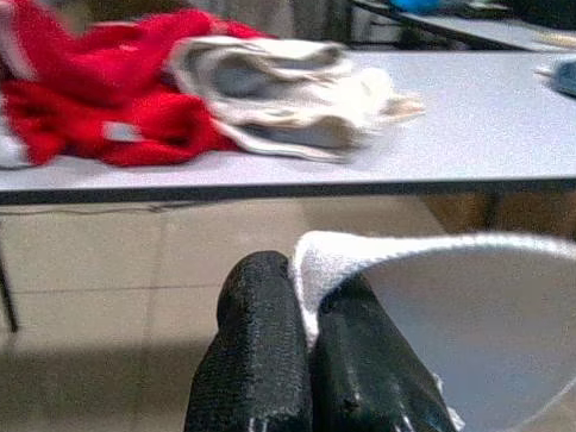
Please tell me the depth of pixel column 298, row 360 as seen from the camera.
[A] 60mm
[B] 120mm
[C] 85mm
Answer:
[A] 60mm
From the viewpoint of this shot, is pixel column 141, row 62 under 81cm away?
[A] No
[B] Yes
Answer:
[B] Yes
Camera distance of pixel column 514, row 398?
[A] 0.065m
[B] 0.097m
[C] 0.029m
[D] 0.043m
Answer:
[B] 0.097m
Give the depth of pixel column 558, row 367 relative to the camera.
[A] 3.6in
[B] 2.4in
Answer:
[A] 3.6in
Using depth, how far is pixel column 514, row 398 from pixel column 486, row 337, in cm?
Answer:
1.7cm
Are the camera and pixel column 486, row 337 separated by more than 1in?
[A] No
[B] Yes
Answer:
[B] Yes
